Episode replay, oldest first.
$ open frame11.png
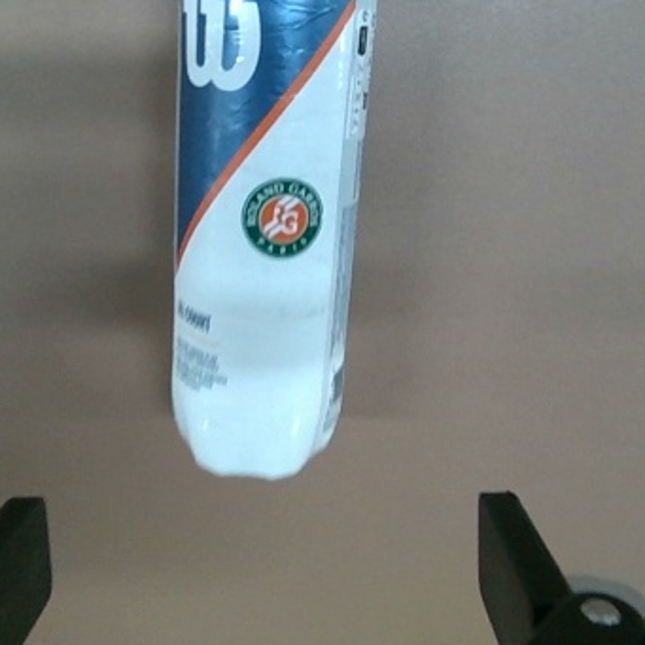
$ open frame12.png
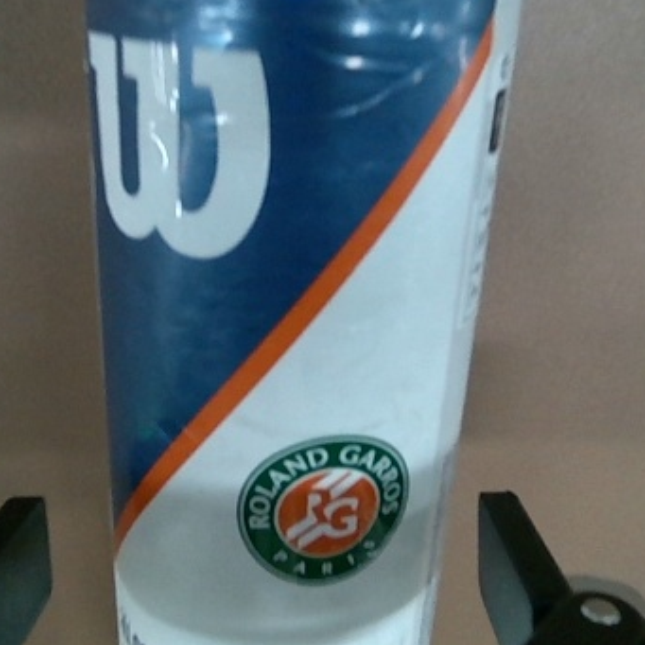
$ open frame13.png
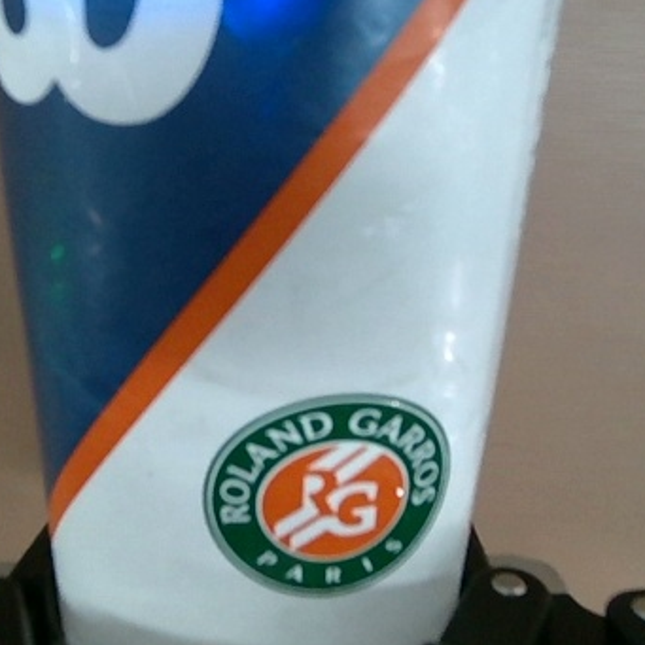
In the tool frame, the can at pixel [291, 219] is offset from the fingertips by 1 cm to the right, 7 cm up and 7 cm back.
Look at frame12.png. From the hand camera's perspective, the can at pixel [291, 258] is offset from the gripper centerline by 6 cm up.
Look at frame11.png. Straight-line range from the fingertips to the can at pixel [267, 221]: 12 cm.
